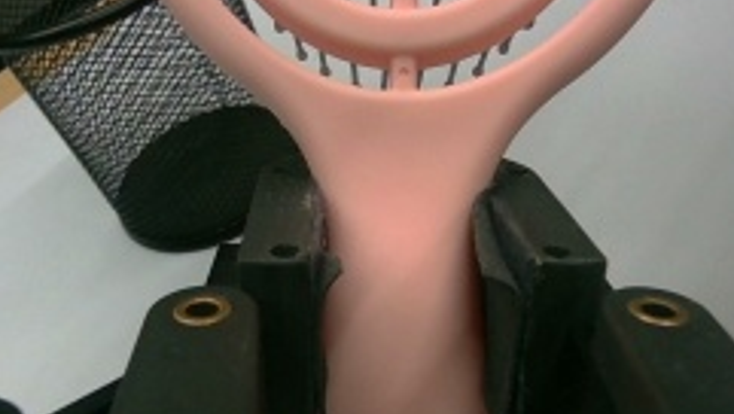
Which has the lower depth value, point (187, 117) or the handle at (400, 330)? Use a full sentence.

From the camera's viewpoint, the closer of point (187, 117) and the handle at (400, 330) is the handle at (400, 330).

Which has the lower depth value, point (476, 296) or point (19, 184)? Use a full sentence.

From the camera's viewpoint, the closer of point (476, 296) and point (19, 184) is point (476, 296).

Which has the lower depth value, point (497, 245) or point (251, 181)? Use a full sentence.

From the camera's viewpoint, the closer of point (497, 245) and point (251, 181) is point (497, 245).

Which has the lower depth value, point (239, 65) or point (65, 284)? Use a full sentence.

From the camera's viewpoint, the closer of point (239, 65) and point (65, 284) is point (239, 65).

